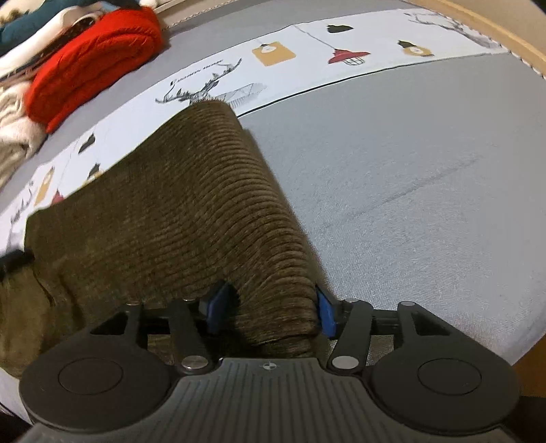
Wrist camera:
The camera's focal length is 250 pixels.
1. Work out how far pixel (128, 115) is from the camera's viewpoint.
That's 429 mm.
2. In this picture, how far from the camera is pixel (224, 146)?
Around 161 mm.
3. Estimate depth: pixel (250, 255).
About 122 mm from the camera.
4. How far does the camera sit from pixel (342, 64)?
Maybe 306 mm.
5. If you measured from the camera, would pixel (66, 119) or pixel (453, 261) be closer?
The closer one is pixel (453, 261).
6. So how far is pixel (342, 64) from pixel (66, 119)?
About 971 mm, straight-line.
